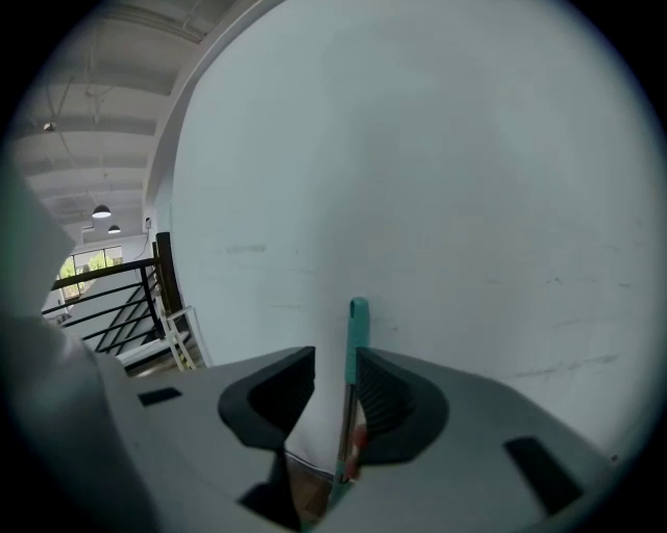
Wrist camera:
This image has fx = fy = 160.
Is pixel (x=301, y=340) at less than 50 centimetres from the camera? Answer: Yes.
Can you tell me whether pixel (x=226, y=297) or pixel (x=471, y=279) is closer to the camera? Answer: Closer: pixel (x=471, y=279)
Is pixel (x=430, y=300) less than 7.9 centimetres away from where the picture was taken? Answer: No.
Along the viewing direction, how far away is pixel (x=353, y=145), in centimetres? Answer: 15.5 centimetres from the camera.
